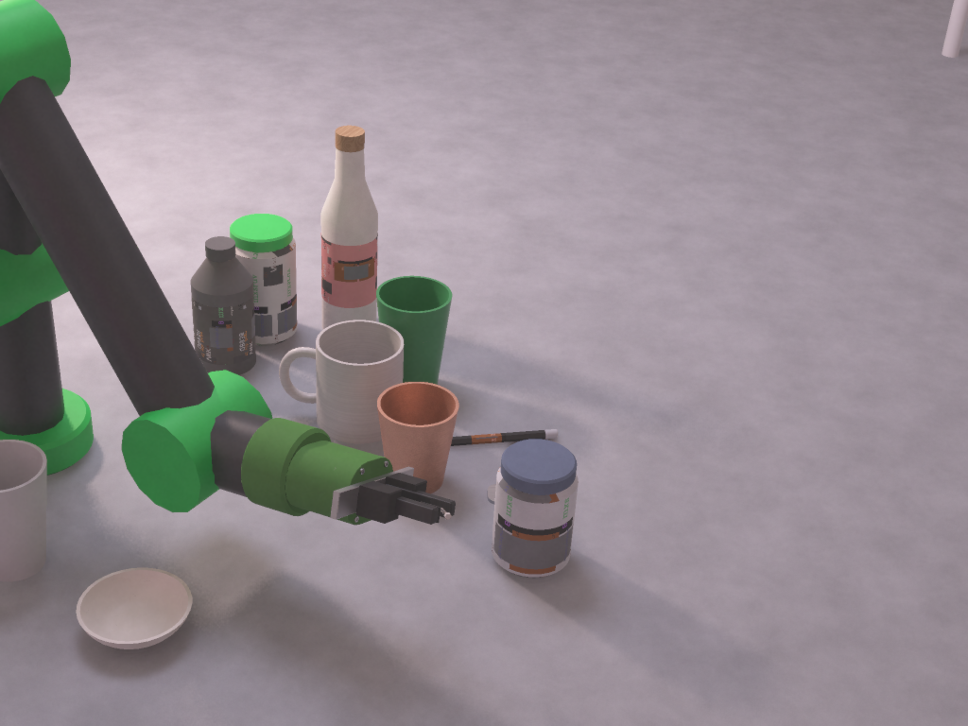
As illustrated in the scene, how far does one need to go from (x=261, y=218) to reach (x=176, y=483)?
0.430 metres

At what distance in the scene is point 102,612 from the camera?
1.143 m

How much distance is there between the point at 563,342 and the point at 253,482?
53.6 cm

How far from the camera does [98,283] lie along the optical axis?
3.695ft

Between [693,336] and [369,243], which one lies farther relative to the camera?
[693,336]

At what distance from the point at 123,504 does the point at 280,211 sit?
0.617 meters

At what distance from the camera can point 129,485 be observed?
1298mm

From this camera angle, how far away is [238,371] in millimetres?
1463

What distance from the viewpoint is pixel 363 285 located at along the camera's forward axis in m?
1.507

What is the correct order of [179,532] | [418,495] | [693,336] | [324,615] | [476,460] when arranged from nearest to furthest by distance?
[418,495] → [324,615] → [179,532] → [476,460] → [693,336]

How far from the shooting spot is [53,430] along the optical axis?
1.305m

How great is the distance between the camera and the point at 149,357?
1.134m

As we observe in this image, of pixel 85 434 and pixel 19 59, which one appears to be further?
pixel 85 434

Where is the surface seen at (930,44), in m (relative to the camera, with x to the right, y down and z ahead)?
(0.791, -0.563, 2.499)

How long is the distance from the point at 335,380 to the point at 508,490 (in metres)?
0.246

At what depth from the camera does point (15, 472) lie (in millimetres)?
1188

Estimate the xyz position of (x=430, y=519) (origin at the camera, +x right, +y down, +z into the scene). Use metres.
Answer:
(-0.040, 0.117, 1.056)
